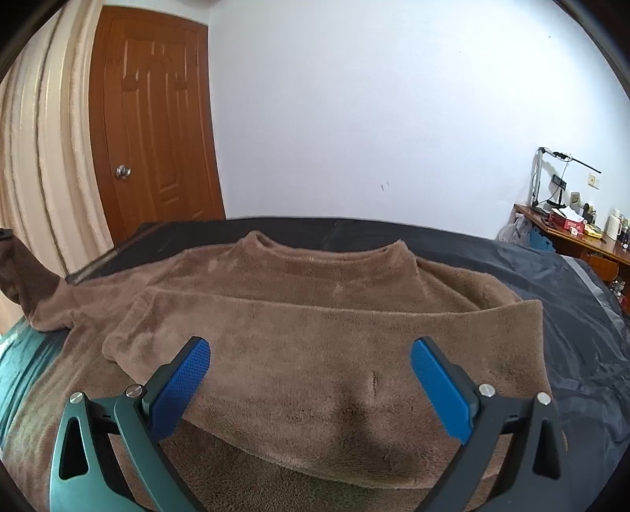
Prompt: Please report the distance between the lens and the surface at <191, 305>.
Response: The surface at <191, 305> sits about 0.236m away.

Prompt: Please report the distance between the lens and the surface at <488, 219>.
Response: The surface at <488, 219> sits about 1.262m away.

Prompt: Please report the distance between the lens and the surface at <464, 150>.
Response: The surface at <464, 150> sits about 1.124m away.

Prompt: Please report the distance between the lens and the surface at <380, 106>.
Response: The surface at <380, 106> sits about 1.172m away.

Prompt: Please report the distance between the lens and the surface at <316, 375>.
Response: The surface at <316, 375> sits about 0.166m away.

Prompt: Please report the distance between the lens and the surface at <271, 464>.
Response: The surface at <271, 464> sits about 0.113m away.

